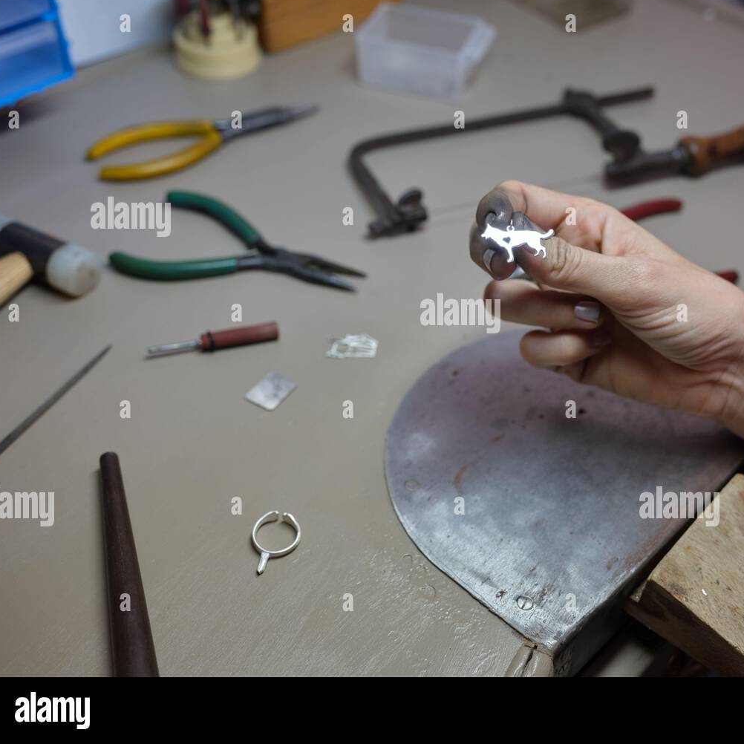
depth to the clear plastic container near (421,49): 78.1 centimetres
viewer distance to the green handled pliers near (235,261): 65.2 centimetres
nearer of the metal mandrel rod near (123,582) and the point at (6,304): The metal mandrel rod near (123,582)
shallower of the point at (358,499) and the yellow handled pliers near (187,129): The point at (358,499)
